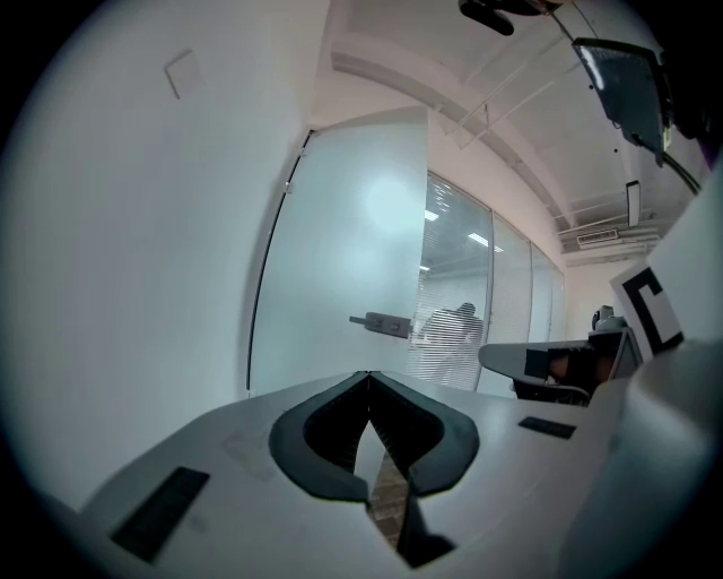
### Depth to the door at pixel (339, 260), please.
76.5 centimetres

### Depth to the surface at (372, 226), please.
72.4 centimetres

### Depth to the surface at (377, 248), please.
69.9 centimetres

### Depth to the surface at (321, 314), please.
76.4 centimetres

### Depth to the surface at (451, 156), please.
147.1 centimetres

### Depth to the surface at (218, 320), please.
73.1 centimetres

